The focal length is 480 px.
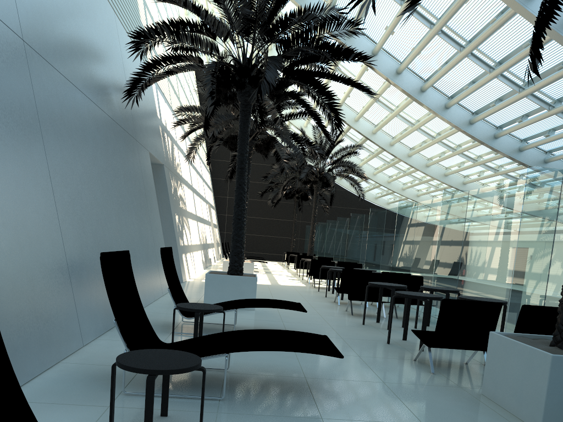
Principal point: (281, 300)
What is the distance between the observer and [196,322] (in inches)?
216

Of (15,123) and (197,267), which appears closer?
(15,123)

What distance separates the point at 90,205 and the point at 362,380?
4.20 meters

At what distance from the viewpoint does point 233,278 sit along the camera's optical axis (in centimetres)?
923

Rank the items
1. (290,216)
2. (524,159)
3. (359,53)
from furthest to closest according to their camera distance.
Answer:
1. (290,216)
2. (524,159)
3. (359,53)

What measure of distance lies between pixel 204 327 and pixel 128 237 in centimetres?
227

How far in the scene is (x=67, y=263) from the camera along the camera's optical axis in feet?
17.4

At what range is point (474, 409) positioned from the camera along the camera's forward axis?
4.32 m

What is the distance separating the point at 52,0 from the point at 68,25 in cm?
50

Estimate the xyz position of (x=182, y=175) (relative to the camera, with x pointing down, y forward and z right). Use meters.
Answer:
(-4.41, 16.95, -3.51)

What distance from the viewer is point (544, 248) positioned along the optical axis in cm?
660

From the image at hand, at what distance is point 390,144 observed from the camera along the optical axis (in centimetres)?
2146

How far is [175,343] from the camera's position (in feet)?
15.6

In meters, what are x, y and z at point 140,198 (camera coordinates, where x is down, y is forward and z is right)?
(-2.02, 9.52, -2.80)

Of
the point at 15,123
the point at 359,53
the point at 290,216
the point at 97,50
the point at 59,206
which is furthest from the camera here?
the point at 290,216

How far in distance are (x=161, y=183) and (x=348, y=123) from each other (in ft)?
36.8

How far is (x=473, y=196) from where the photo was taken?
29.9 ft

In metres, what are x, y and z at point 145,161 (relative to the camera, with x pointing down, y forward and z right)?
(-3.09, 10.65, -3.01)

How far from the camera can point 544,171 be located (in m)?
6.47

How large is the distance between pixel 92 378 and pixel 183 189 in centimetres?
1343

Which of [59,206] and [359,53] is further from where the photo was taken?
[359,53]

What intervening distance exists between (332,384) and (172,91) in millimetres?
16362

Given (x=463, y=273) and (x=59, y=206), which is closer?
(x=59, y=206)
